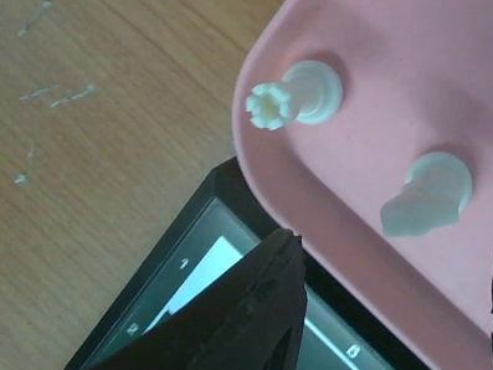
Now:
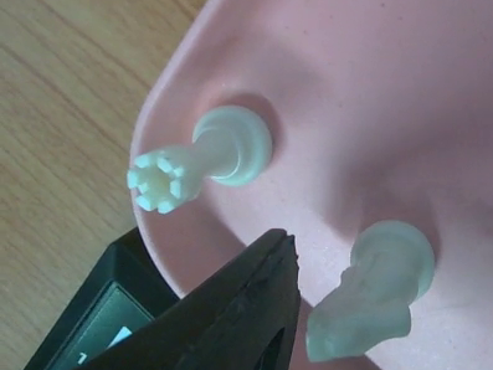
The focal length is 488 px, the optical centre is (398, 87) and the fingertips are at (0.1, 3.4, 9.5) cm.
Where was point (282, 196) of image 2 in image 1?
[350, 134]
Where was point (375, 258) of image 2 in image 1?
[427, 177]
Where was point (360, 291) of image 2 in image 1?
[418, 193]
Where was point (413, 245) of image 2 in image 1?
[455, 170]
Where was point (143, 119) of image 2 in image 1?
[247, 67]
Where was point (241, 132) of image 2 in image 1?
[322, 79]
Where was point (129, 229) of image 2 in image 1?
[223, 161]
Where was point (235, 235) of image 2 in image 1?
[309, 169]
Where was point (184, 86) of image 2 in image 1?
[279, 42]
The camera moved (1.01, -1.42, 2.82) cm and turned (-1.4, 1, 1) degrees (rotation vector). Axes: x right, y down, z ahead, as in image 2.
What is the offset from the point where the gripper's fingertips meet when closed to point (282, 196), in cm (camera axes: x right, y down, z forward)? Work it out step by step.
Match in image 1: (350, 134)
Lens distortion: small
With the camera's turn undone = (350, 134) rotated by (1.4, -1, -1) degrees = (342, 123)
Disparity in y = 123 - 196 = -73 px
Pixels from centre = 123 - 87 = 36 px
Depth = (focal length * move down - pixels from centre * move ahead) / disparity = (488 * (-1.42) - 36 * 2.82) / (-73) = (-692.96 - 101.52) / (-73) = -794.48 / (-73) = 10.9 cm
Right of the camera = (x - centre x) * depth / focal length = (282 - 398) * 10.9 / 488 = -2.6 cm
Down from the camera = (y - centre y) * depth / focal length = (196 - 87) * 10.9 / 488 = 2.4 cm
From the fingertips = (right, down, depth) - fingertips = (-2.6, 2.4, 10.9) - (0.1, 3.4, 9.5) = (-2.7, -1.0, 1.4) cm
Between the fingers? no
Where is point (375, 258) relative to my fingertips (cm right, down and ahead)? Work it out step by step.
Match in image 1: (427, 177)
Lens distortion: small
With the camera's turn undone = (427, 177) rotated by (1.4, -1, -1) degrees = (420, 164)
Disparity in y = 164 - 258 = -94 px
Pixels from centre = 164 - 87 = 77 px
Depth = (focal length * move down - pixels from centre * move ahead) / disparity = (488 * (-1.42) - 77 * 2.82) / (-94) = (-692.96 - 217.14) / (-94) = -910.1 / (-94) = 9.7 cm
Right of the camera = (x - centre x) * depth / focal length = (375 - 398) * 9.7 / 488 = -0.5 cm
Down from the camera = (y - centre y) * depth / focal length = (258 - 87) * 9.7 / 488 = 3.4 cm
From the fingertips = (right, down, depth) - fingertips = (-0.5, 3.4, 9.7) - (0.1, 3.4, 9.5) = (-0.6, 0.0, 0.2) cm
Between the fingers? yes
